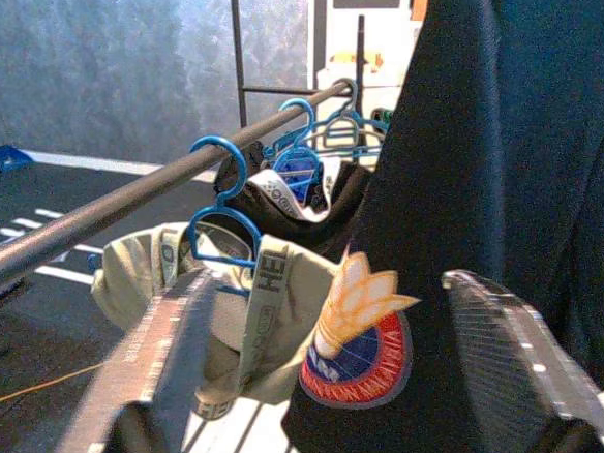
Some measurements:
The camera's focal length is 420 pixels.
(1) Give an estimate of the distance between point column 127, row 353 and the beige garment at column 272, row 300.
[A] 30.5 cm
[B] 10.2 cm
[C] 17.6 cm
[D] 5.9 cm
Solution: A
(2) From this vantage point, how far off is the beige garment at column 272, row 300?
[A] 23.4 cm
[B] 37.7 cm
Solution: B
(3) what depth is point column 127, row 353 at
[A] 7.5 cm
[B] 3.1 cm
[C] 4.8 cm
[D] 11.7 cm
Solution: A
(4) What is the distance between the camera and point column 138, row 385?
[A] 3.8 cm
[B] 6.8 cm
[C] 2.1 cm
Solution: B
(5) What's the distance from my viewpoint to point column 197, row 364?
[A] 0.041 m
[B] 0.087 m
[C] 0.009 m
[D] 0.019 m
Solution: B
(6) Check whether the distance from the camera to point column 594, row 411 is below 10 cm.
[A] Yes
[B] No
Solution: A
